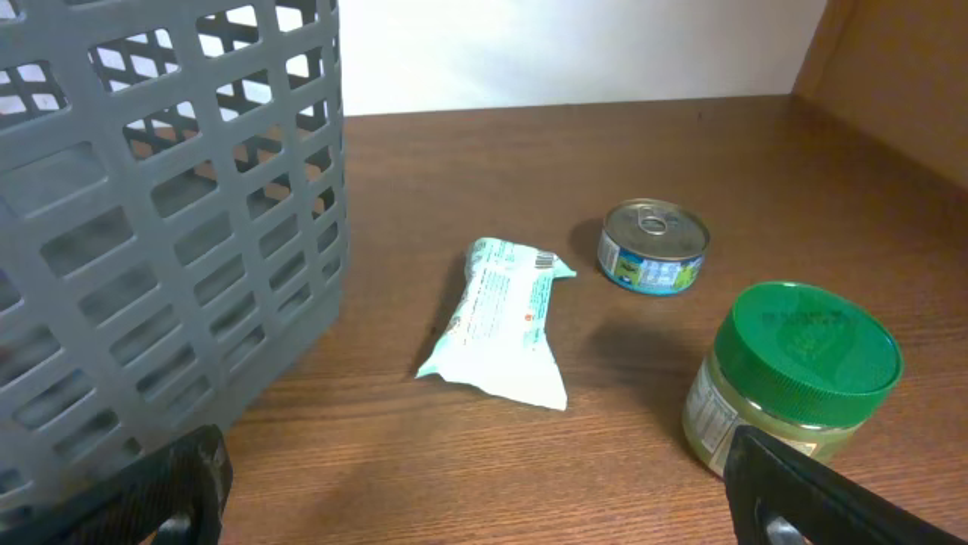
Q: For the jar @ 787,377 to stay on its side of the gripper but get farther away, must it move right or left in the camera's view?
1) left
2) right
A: 2)
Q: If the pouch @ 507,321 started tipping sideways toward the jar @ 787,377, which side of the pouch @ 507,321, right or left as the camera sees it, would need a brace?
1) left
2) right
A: 2)
